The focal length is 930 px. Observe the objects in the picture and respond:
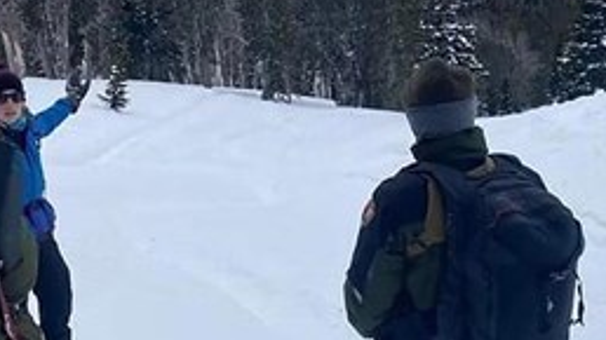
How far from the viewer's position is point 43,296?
5.38 metres

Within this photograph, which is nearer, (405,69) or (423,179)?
(423,179)

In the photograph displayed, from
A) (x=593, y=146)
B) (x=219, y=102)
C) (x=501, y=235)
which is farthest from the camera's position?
(x=219, y=102)

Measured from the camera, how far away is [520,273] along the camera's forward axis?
10.2ft

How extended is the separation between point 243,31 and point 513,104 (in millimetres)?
20682

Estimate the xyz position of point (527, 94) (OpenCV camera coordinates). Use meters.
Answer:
(14.44, -4.96, 61.32)

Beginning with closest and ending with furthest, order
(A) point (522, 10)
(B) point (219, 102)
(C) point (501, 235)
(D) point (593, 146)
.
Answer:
(C) point (501, 235) < (D) point (593, 146) < (B) point (219, 102) < (A) point (522, 10)

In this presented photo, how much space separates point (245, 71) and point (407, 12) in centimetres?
1224

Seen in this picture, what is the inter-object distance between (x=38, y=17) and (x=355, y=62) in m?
13.9

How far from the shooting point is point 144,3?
1565 inches

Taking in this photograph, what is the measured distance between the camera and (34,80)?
29682 millimetres

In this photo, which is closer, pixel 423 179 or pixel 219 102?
pixel 423 179

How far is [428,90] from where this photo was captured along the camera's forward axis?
337 cm

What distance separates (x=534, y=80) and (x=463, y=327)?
62938 mm

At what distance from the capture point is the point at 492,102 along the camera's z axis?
55.0 meters

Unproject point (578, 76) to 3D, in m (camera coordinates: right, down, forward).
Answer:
(12.58, -4.37, 43.51)

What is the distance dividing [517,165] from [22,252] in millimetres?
1778

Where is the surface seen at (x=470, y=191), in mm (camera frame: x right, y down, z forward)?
(562, 66, 3210)

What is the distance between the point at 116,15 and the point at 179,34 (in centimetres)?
501

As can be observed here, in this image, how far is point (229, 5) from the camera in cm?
4246

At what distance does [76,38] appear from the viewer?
39321mm

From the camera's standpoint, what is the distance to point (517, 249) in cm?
309

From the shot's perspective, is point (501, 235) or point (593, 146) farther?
point (593, 146)
